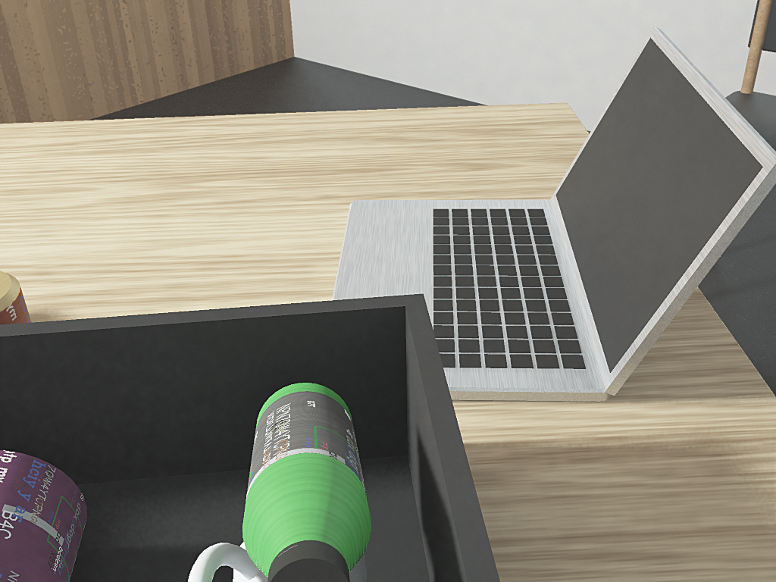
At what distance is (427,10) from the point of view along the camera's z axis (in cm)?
331.2

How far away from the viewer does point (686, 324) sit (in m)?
0.66

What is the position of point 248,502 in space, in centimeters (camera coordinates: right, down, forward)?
(-5.7, 8.7, 33.4)

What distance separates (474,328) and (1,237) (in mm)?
497

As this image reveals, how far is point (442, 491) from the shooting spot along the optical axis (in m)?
0.37

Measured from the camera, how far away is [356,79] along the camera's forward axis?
362.8cm

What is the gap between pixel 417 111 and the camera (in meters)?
1.11

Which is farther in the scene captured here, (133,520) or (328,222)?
(328,222)

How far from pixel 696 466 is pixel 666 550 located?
0.255ft

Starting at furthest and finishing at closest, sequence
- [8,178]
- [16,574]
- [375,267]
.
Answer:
1. [8,178]
2. [375,267]
3. [16,574]

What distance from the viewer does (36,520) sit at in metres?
0.40

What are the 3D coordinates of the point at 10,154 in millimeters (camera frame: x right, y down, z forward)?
(-468, -170, 1008)

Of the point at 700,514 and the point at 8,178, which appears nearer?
the point at 700,514

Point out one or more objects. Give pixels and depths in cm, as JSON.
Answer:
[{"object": "laptop", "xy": [577, 249], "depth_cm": 71.7}]

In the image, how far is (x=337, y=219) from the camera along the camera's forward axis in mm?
836

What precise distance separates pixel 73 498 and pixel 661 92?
0.54 metres

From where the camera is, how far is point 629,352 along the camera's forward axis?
562 millimetres

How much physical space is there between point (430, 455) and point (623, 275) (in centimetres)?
28.0
